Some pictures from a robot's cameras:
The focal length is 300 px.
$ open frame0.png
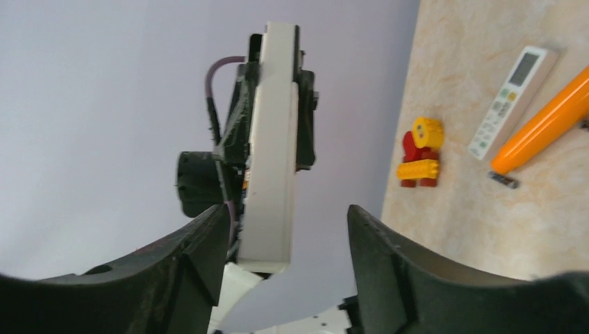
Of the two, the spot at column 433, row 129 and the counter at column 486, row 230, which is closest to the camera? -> the counter at column 486, row 230
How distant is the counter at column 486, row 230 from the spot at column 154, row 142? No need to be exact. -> 65cm
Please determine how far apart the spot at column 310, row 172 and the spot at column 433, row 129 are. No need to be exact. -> 30cm
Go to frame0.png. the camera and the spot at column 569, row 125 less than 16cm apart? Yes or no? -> no
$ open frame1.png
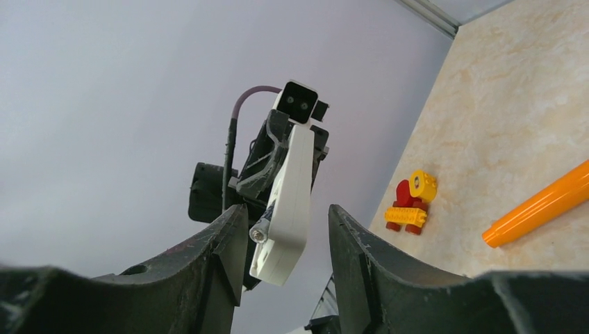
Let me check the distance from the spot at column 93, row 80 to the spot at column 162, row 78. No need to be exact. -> 14cm
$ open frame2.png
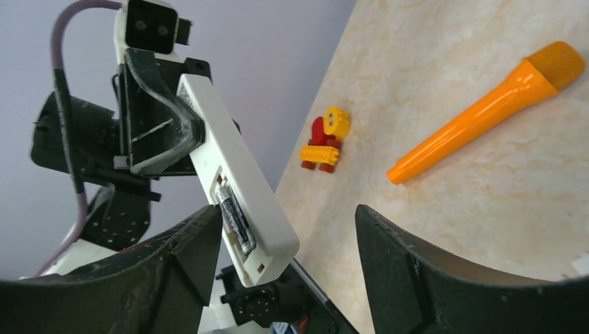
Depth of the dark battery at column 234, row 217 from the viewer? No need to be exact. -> 15cm
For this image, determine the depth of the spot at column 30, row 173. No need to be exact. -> 56cm
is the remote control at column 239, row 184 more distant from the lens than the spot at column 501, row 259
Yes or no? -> no
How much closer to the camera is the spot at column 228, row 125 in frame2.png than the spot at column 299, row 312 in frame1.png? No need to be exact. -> 61cm
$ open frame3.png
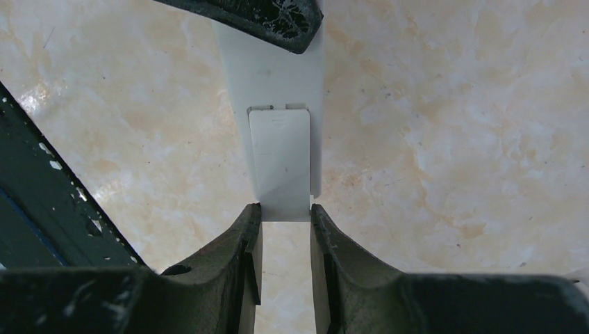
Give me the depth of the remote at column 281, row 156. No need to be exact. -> 12cm
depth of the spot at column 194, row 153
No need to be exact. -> 25cm
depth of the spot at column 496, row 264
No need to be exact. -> 26cm
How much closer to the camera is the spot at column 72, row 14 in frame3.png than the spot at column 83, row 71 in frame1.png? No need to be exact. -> 40cm
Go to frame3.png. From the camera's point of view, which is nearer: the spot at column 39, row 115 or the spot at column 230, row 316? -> the spot at column 230, row 316
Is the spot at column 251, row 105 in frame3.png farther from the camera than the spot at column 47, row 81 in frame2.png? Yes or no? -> no
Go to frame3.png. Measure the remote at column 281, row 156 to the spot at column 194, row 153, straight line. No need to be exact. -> 15cm
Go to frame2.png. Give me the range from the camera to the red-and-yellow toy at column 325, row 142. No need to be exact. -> 59cm
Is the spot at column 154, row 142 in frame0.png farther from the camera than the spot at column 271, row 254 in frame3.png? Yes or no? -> yes
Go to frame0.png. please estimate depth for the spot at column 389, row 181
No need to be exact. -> 70cm
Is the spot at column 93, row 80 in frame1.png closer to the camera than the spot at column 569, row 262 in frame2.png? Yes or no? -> no
